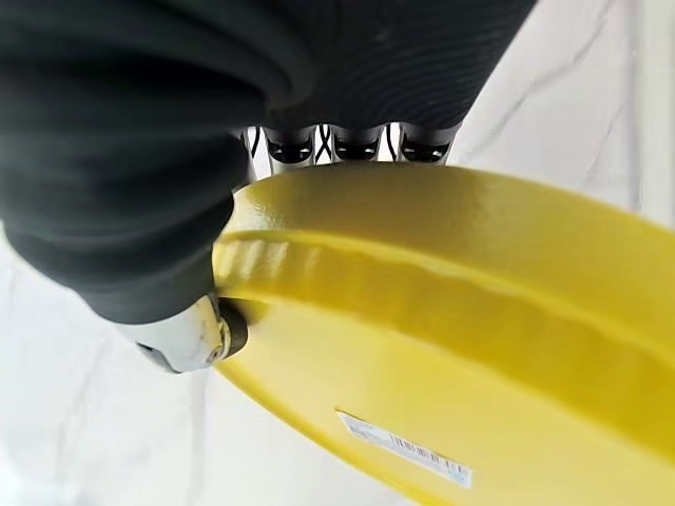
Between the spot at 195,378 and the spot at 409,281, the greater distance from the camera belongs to the spot at 195,378.
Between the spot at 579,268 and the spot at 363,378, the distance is 12.5 centimetres.
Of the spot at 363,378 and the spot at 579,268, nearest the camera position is the spot at 579,268.
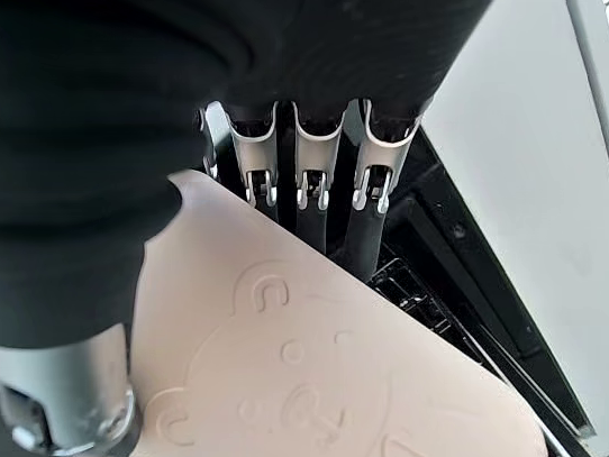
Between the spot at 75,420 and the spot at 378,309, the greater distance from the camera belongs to the spot at 378,309.
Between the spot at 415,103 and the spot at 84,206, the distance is 7.2 centimetres.
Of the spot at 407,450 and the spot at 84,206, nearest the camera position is the spot at 84,206.
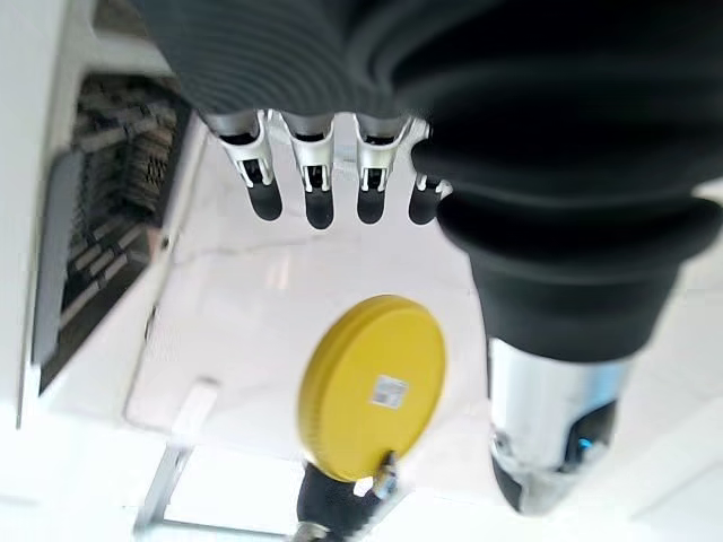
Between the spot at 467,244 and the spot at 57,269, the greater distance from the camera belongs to the spot at 57,269.
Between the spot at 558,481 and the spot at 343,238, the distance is 73.7 centimetres.
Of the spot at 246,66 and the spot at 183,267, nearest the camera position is the spot at 246,66.
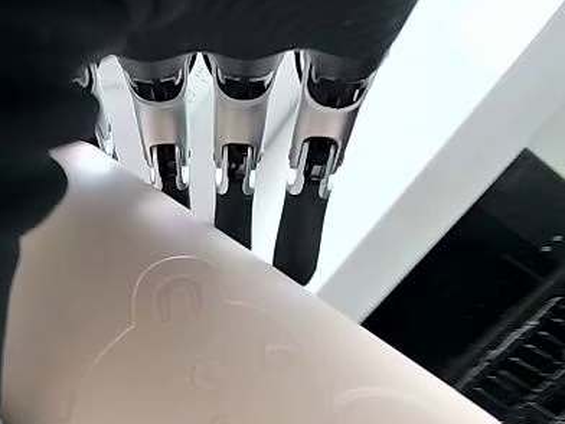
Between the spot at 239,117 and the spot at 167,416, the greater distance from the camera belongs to the spot at 239,117.
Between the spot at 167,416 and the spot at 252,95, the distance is 8.8 centimetres.
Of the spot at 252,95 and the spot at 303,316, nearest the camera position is the spot at 303,316.
